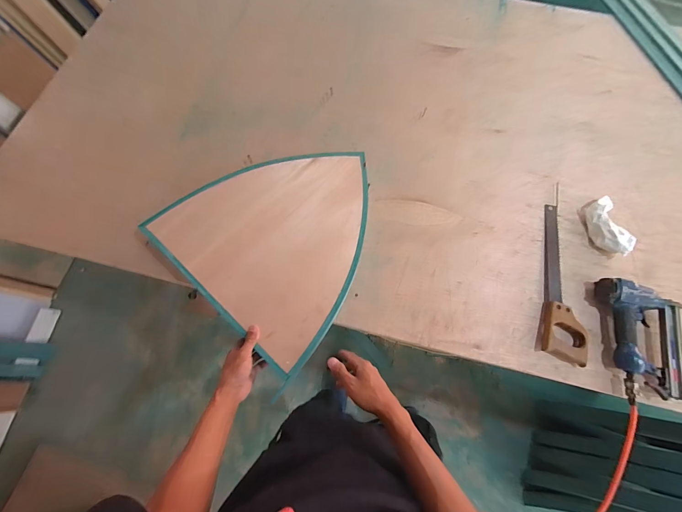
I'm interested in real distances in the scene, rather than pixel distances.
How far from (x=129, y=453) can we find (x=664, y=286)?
1.859m

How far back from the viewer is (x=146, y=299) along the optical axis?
55.49 inches

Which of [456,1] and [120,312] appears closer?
[456,1]

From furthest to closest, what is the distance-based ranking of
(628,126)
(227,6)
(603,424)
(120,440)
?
1. (120,440)
2. (603,424)
3. (227,6)
4. (628,126)

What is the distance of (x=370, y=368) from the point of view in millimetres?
532

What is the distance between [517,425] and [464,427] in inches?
8.78

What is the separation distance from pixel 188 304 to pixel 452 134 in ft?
4.454

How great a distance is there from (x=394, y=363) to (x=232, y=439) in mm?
765

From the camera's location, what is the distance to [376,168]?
2.571 feet

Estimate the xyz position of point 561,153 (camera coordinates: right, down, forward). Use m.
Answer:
(0.598, -0.277, 0.788)

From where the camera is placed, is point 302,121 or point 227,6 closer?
point 302,121

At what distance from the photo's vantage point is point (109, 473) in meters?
1.152

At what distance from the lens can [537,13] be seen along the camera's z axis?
959 millimetres

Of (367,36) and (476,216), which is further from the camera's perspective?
(367,36)

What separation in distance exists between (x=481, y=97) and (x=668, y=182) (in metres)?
0.531

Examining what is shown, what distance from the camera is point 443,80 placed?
34.30 inches

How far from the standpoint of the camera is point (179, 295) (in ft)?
4.686

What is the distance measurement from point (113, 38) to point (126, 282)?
3.878 feet

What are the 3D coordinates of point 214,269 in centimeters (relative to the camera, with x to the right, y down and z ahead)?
(-27.6, 2.9, 63.4)

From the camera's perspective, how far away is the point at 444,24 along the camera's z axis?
967mm

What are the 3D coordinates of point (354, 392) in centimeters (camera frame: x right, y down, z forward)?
(2.3, 23.0, 49.0)

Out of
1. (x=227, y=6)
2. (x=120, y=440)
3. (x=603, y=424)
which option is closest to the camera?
(x=227, y=6)

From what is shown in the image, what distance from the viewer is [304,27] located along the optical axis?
3.145 ft
